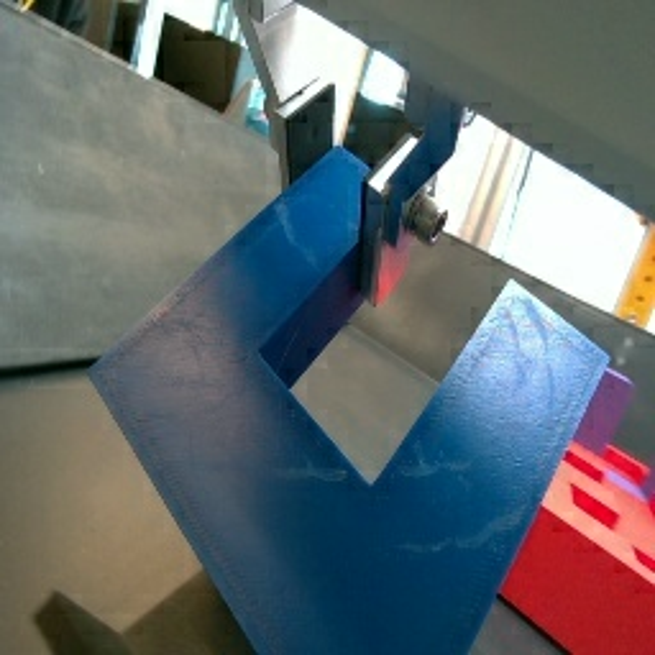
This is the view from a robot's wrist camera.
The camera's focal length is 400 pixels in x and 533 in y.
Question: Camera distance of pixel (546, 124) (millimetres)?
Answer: Estimated at 91mm.

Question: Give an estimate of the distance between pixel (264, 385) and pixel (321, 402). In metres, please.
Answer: Looks like 0.207m.

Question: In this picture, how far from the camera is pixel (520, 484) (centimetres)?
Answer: It's about 13.5cm away.

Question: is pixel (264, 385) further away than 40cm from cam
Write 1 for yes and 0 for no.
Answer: 0

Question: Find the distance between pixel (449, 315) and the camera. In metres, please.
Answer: 0.544m.

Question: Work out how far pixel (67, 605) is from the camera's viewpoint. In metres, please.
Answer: That's 0.106m.

